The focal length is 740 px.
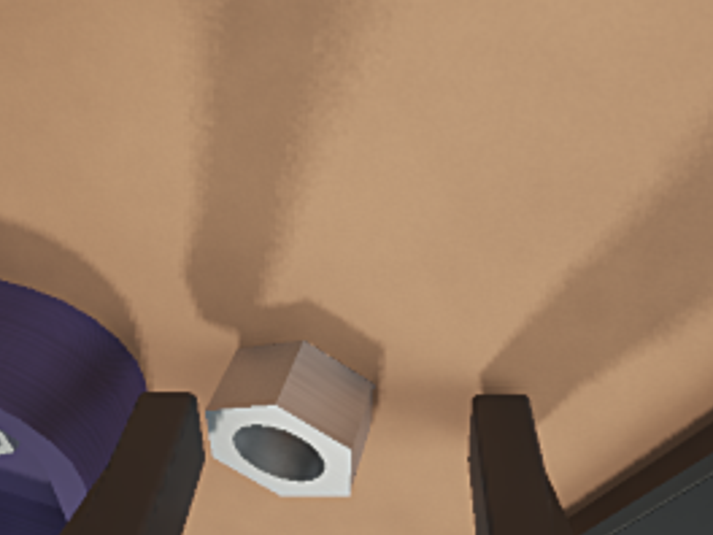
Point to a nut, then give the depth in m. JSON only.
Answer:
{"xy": [298, 403], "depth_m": 0.124}

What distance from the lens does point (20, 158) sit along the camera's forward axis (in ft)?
0.39

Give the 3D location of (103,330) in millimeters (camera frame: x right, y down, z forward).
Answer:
(-47, 11, 146)

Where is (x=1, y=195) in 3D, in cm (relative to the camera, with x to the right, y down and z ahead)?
(-5.9, -1.2, 12.7)

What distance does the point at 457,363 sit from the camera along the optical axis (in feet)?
0.41

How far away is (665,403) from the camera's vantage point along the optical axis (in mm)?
116

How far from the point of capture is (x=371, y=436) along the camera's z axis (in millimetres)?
147

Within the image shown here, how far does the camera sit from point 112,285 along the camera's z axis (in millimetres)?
136

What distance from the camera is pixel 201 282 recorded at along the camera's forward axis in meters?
0.13

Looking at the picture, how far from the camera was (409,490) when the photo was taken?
0.16 meters

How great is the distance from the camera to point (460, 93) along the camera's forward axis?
8.7 centimetres
